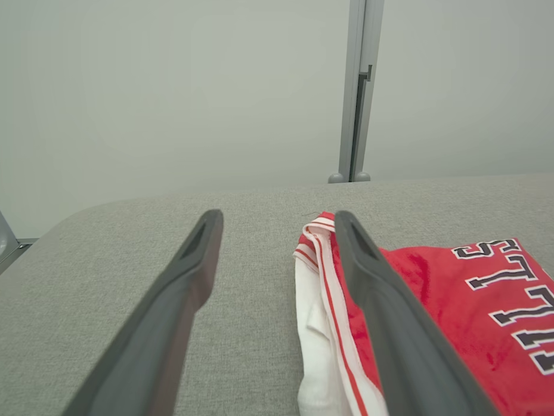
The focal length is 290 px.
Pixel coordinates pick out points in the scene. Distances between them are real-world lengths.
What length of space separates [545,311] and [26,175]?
1.068 metres

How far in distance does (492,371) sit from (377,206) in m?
0.229

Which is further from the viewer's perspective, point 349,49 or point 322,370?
point 349,49

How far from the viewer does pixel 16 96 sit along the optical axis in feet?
2.218

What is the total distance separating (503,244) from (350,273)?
25.1cm

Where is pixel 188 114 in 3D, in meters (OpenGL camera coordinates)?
(-0.211, 0.224, -0.695)

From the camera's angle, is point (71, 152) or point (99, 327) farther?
point (71, 152)

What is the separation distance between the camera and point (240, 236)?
1.132 ft

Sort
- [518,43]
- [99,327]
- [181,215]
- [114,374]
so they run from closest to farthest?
1. [114,374]
2. [99,327]
3. [181,215]
4. [518,43]

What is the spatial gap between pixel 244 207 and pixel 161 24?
1.536ft

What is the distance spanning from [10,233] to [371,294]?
3.831 feet

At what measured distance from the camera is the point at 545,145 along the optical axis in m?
0.711

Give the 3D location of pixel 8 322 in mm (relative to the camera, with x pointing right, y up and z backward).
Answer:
(-248, -106, -270)

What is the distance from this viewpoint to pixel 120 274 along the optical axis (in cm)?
30.8

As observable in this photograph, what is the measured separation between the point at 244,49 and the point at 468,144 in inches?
23.49

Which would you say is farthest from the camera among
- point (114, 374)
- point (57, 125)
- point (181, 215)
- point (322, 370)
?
point (57, 125)

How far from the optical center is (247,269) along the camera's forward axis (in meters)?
0.295

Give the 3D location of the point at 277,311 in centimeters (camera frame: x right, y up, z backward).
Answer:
(0.0, -8.8, -25.1)

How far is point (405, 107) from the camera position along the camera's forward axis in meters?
0.673

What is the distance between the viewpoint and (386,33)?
59.1 centimetres

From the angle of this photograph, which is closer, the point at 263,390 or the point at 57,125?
the point at 263,390

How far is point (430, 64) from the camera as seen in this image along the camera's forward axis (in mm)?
620

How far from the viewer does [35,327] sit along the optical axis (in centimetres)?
26.0
